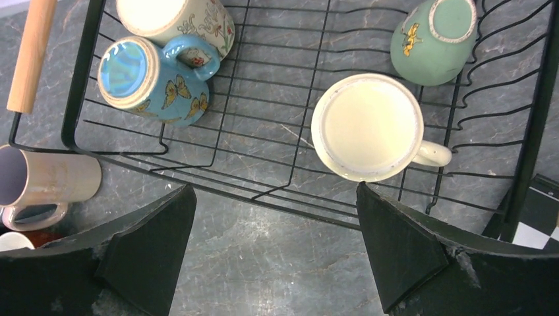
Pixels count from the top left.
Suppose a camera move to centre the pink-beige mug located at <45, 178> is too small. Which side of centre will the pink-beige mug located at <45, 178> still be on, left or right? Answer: left
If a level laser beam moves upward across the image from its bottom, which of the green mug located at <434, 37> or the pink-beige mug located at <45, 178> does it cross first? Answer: the pink-beige mug
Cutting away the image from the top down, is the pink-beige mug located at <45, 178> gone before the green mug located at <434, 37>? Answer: no
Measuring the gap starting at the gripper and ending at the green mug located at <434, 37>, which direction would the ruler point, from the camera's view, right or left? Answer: right
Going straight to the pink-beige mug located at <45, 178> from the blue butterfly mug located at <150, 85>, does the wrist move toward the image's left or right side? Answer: left
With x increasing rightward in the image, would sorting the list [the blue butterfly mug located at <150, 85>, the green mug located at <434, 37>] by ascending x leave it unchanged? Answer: yes
